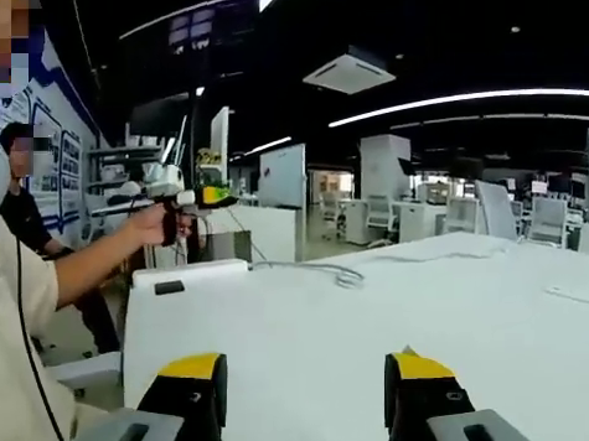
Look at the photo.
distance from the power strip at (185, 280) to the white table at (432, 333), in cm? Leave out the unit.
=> 39.5
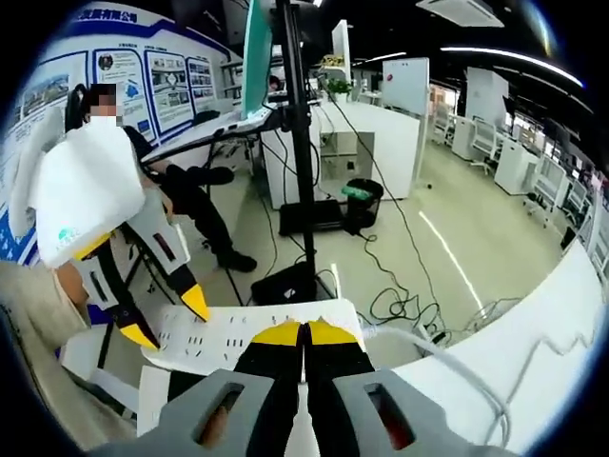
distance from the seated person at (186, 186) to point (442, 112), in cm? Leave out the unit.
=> 458.9
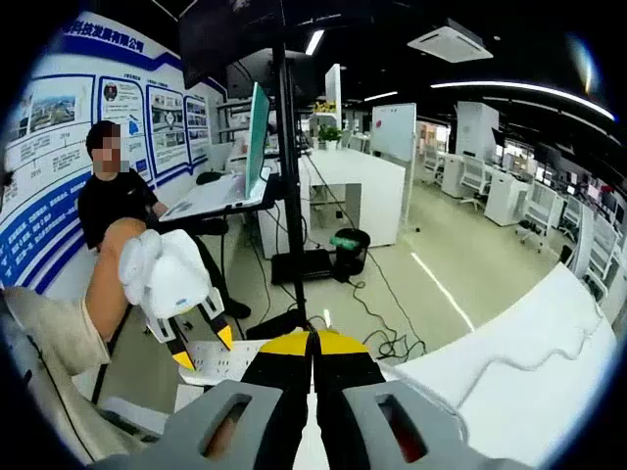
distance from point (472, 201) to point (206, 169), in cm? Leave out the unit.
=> 467.4
